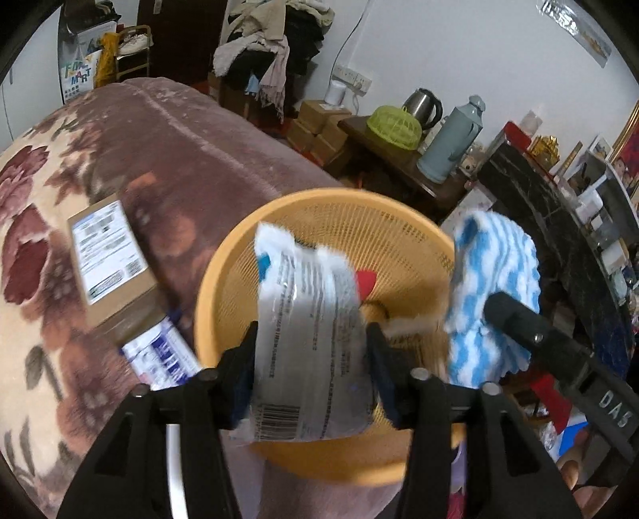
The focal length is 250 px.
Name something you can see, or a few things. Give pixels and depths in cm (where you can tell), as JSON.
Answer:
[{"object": "white plastic-wrapped soft pack", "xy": [307, 331], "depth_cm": 9.3}, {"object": "orange mesh basket", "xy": [360, 223]}, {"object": "pink floral blanket", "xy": [167, 151], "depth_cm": 35.9}]

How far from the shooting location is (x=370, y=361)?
98 millimetres

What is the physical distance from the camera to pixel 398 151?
0.847m

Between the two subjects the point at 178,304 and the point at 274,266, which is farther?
the point at 178,304

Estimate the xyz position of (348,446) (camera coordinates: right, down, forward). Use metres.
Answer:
(0.024, 0.148, 0.164)

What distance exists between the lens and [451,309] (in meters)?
0.107

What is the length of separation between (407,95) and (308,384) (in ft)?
4.629

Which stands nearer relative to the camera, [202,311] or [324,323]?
[324,323]

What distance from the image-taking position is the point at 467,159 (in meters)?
0.942

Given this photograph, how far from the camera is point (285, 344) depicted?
0.293 ft

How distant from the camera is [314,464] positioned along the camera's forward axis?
0.393 feet

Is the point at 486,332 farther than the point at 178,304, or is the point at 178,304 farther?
the point at 178,304

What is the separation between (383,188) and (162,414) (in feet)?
4.037

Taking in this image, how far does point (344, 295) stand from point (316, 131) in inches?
54.92

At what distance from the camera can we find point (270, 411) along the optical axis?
0.269 ft

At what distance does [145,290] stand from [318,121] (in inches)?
51.78

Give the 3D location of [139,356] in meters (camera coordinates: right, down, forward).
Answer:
(-0.190, 0.095, 0.197)

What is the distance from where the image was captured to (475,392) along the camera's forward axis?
6.6cm
